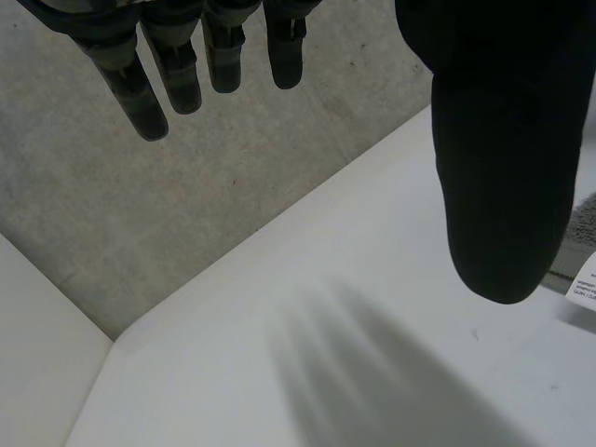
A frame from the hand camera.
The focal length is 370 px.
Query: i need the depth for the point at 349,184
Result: about 615 mm
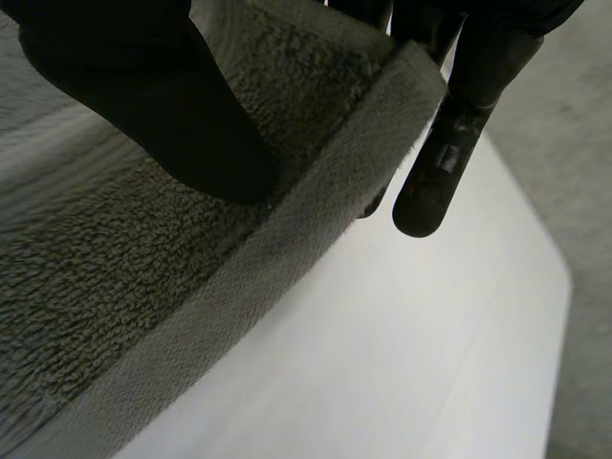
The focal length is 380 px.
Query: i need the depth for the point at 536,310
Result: about 461 mm
